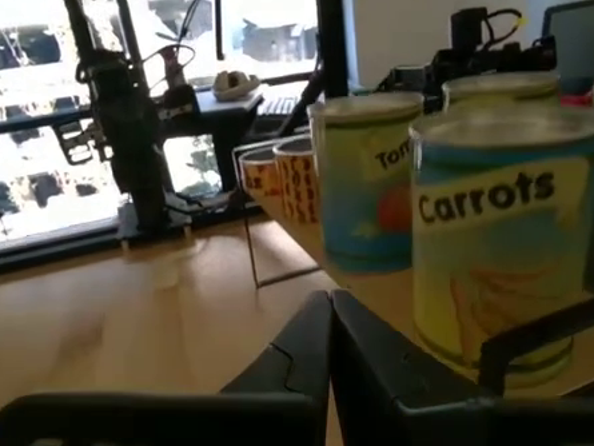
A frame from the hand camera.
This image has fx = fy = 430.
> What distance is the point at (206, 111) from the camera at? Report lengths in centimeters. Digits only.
113.3
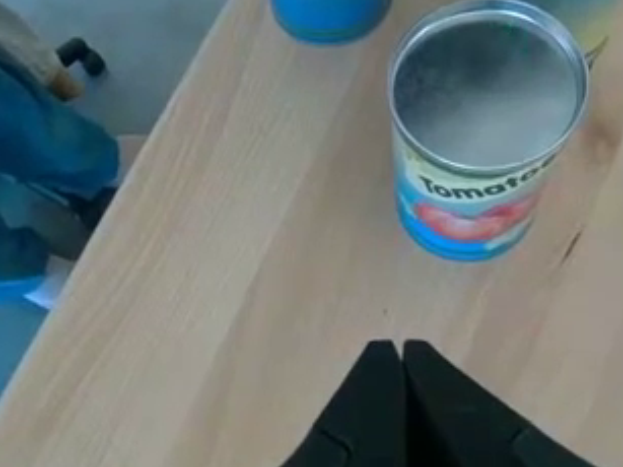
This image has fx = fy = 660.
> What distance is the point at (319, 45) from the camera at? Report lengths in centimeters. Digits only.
34.8
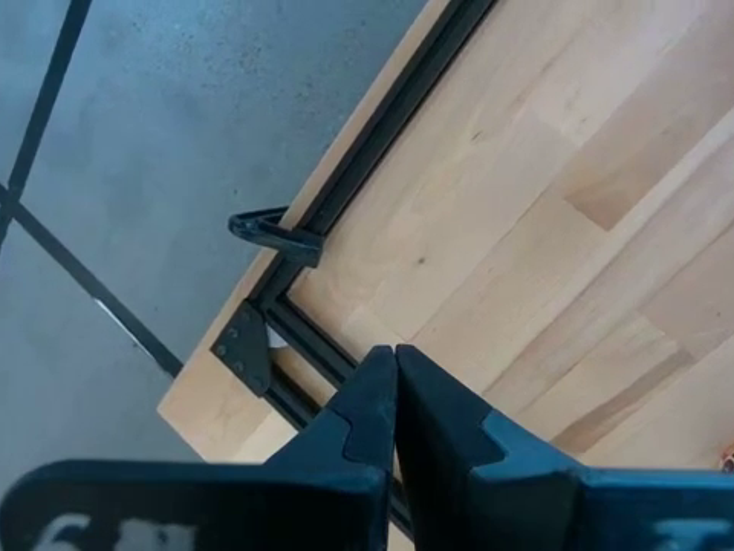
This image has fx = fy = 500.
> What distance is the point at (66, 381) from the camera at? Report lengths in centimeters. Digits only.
176.4
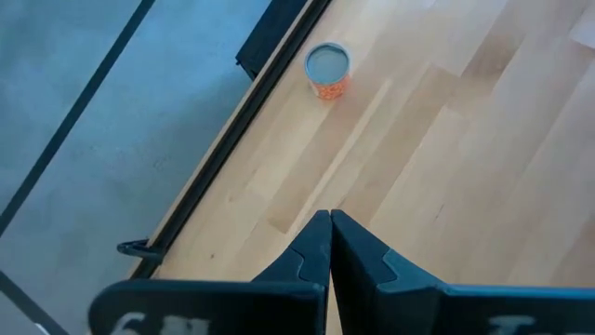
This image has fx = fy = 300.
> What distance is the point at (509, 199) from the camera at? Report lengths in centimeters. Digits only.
41.5
